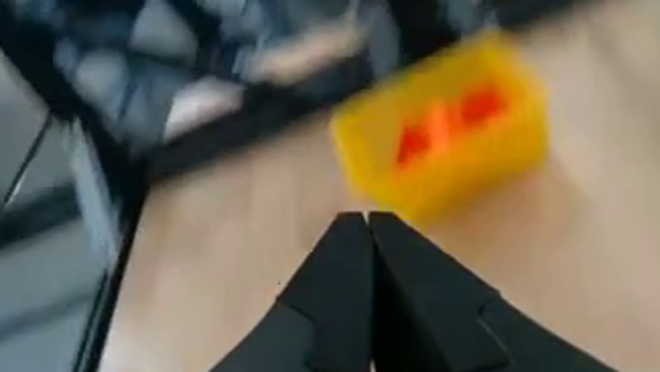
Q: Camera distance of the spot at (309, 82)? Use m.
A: The camera is 0.673 m from the spot at (309, 82).
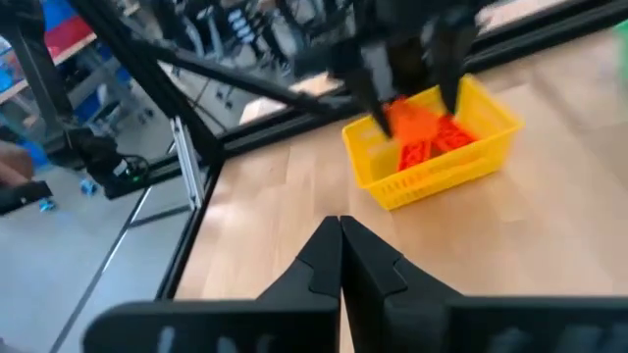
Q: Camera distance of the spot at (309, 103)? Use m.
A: The camera is 0.495 m from the spot at (309, 103).
